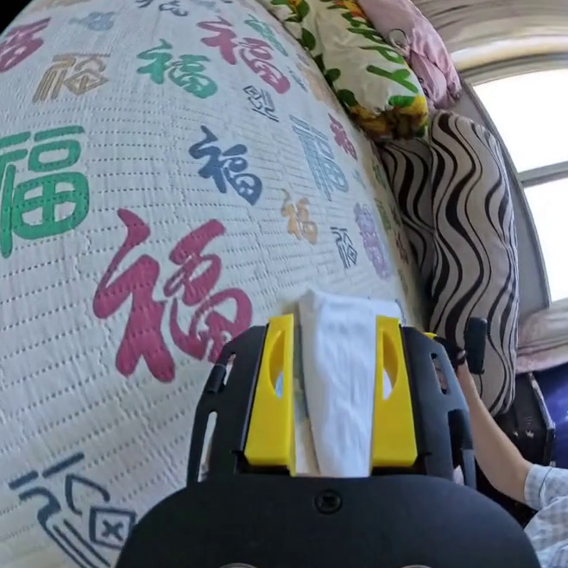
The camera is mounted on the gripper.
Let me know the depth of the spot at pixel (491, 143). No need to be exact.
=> 58 centimeters from the camera.
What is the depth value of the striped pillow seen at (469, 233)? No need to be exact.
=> Looks like 54 centimeters.
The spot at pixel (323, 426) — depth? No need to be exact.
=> It's 21 centimeters away.
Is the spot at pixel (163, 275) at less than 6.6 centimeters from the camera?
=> no
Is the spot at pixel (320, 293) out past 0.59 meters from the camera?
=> no
